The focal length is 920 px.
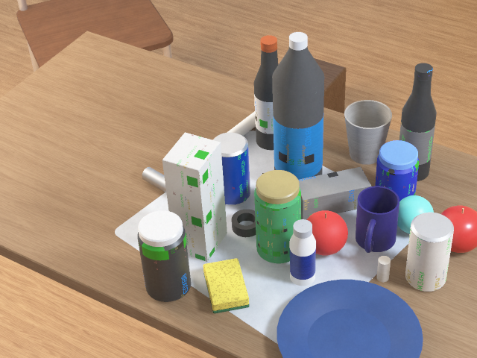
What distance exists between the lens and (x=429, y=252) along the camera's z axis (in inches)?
56.31

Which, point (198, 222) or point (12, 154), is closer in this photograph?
point (198, 222)

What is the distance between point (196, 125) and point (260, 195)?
419 millimetres

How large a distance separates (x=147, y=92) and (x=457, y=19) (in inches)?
87.72

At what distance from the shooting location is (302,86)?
1.52 meters

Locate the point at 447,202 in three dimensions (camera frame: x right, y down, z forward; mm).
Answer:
(373, 42, 1649)

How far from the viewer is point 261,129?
1.75 m

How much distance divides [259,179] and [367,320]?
0.919 feet

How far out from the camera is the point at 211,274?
59.52 inches

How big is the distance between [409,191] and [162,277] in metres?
0.46

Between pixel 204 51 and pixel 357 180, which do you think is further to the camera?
pixel 204 51

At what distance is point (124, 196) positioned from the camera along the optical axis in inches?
66.87

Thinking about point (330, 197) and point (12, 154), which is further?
point (12, 154)

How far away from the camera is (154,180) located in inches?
66.79

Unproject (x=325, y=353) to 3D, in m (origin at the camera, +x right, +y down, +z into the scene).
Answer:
(0.132, 0.266, 1.406)

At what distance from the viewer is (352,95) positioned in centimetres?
345.8

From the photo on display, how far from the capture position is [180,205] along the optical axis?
1502 millimetres

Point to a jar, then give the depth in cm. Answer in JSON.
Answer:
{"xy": [276, 214], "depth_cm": 147.2}
